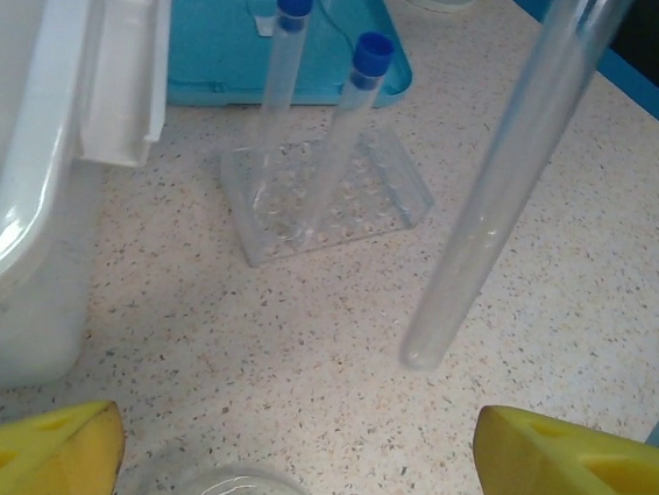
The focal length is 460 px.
In this photo, of the blue lid located at (x=373, y=56) and the white bin located at (x=43, y=76), the more distant one is the blue lid.
The true width of the blue lid located at (x=373, y=56) is 1.4 cm.
